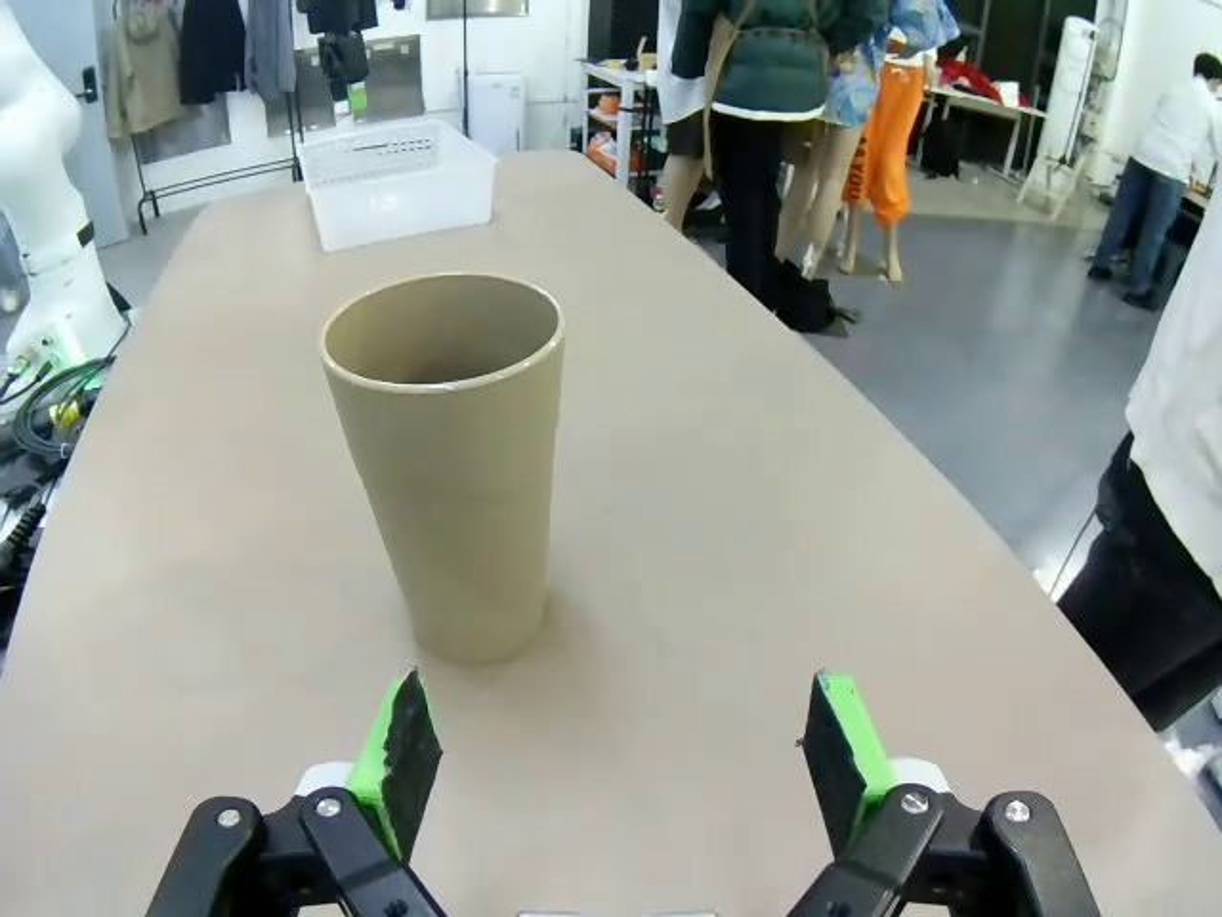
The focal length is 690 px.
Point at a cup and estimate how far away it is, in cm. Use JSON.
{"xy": [453, 459], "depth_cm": 21.9}
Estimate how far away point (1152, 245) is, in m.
2.76
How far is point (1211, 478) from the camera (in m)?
0.46
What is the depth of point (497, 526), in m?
0.25
